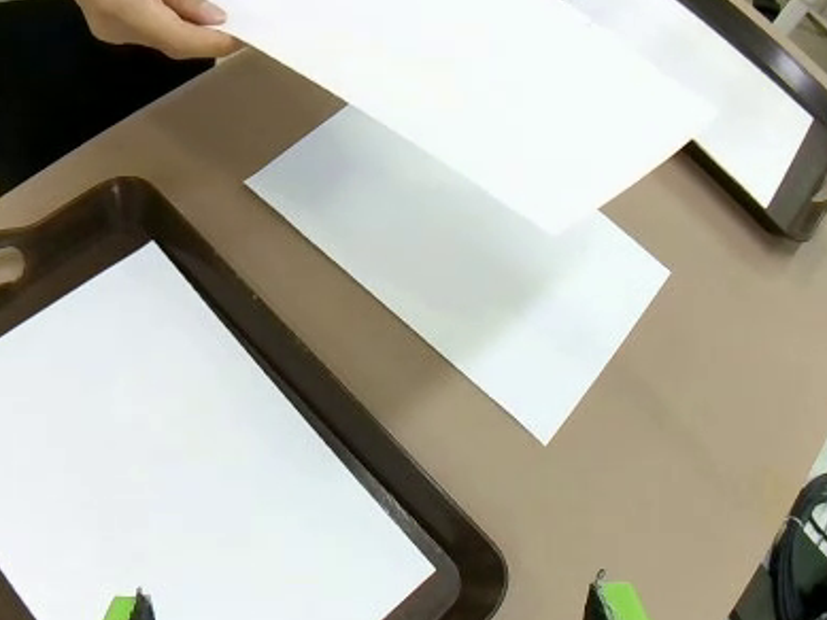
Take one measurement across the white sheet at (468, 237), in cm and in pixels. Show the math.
Physical span ~ 29.2 cm
Opposite edges: (334, 120), (609, 360)
Span in the image = sqrt((609 - 334)**2 + (360 - 120)**2) = 365 px
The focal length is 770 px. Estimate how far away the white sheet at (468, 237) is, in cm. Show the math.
Distance from the camera = focal length * physical span / span in the image = 770 * 29.2 / 365 = 61.6 cm
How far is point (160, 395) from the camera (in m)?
0.483
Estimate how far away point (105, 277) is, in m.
0.507
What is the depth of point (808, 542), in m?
0.689
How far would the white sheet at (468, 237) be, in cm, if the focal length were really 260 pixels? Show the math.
Distance from the camera = focal length * physical span / span in the image = 260 * 29.2 / 365 = 20.8 cm
